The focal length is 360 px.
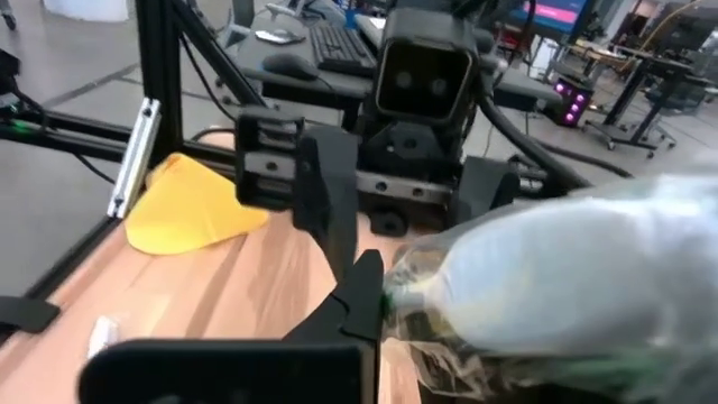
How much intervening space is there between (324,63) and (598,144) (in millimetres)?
4464

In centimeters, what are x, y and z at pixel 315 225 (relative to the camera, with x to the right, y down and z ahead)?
(-2.2, 1.1, 18.4)

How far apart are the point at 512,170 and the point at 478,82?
0.165ft

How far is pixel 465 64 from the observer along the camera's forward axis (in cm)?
18.2

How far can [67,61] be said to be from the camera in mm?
2863

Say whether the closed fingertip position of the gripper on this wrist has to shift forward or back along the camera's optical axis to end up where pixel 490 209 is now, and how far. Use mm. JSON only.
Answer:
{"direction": "forward", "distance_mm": 64}

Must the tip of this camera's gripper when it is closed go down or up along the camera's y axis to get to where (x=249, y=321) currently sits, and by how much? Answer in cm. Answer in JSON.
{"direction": "down", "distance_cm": 9.7}

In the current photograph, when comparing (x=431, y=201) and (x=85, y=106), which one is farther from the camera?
(x=85, y=106)

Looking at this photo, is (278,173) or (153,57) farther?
(153,57)

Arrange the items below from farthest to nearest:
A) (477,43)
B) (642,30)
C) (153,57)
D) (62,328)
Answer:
1. (642,30)
2. (153,57)
3. (62,328)
4. (477,43)

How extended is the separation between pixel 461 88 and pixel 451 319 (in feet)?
0.506

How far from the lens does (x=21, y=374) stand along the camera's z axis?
27.6 cm

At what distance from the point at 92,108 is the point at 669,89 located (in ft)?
17.915

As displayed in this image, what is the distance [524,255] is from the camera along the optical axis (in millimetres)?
60

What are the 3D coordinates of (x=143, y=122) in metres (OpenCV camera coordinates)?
(-0.277, -0.104, 0.465)

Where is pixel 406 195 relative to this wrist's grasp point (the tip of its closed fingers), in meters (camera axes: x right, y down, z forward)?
(0.015, -0.023, 0.091)

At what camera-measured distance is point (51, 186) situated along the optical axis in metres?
1.701

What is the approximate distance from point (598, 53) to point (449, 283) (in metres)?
5.643

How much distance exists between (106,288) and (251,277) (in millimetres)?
138

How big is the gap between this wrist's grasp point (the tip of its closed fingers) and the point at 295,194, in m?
0.098

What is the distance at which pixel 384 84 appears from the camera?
19.4 cm

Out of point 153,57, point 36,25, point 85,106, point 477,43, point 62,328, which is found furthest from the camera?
point 36,25

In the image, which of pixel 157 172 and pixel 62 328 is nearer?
pixel 62 328

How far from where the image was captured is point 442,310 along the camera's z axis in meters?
0.068

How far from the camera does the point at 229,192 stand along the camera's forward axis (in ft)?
1.461

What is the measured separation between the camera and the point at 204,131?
623 mm

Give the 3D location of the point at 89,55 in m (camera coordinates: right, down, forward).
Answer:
(-2.283, -1.253, 3.053)
